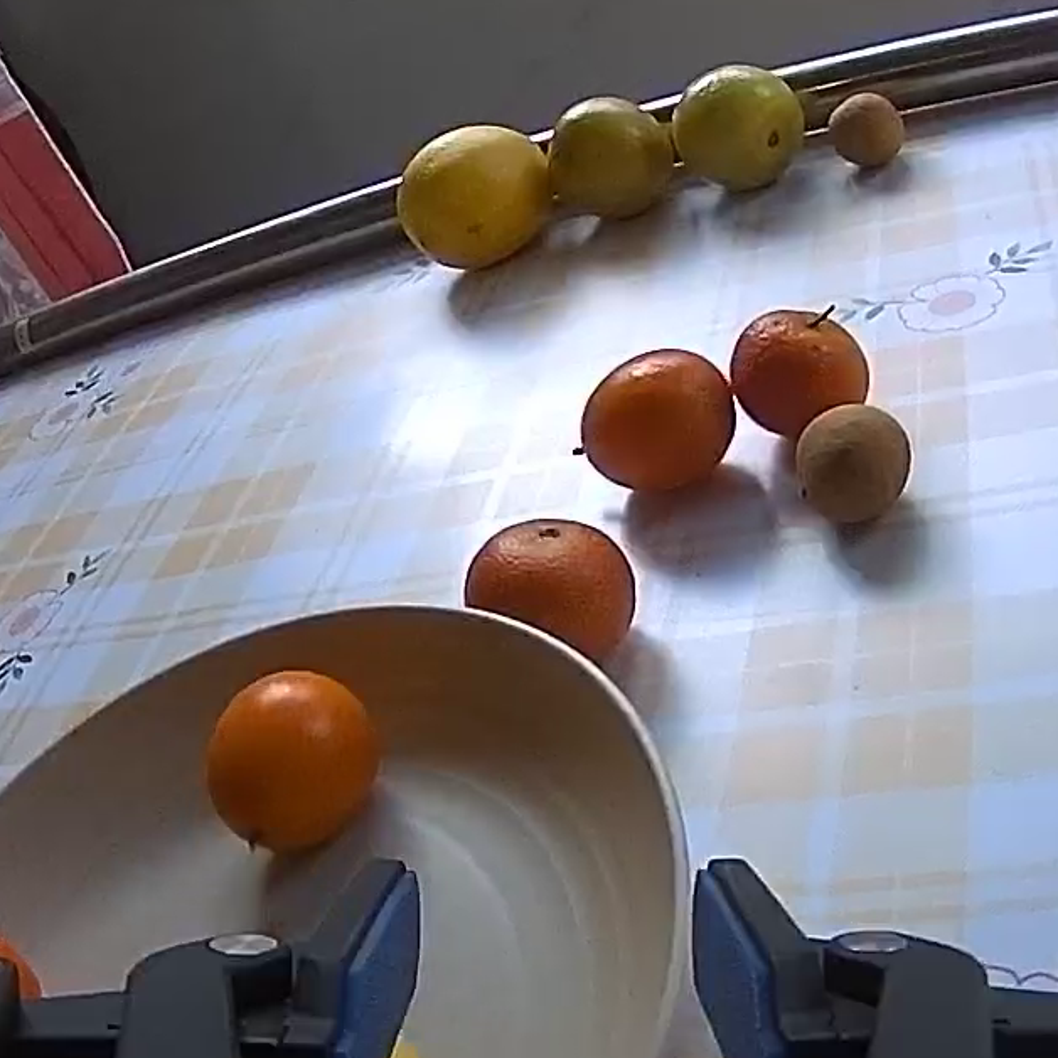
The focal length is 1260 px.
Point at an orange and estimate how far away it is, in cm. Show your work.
Position in the image: (295, 747)
Edges: (226, 824), (354, 695)
Size in the image = √((354 - 226)² + (824 - 695)²) = 182 px
Real size ≈ 4.0 cm
Distance = focal length · real size / size in the image = 1260 · 4.0 / 182 = 27.7 cm
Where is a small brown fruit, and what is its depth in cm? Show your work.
Position in the image: (856, 450)
Edges: (840, 406), (869, 520)
Size in the image = √((869 - 840)² + (520 - 406)²) = 118 px
Real size ≈ 2.7 cm
Distance = focal length · real size / size in the image = 1260 · 2.7 / 118 = 28.8 cm
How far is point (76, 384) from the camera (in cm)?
59.0
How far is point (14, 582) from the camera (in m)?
0.447
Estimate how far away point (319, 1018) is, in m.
0.097
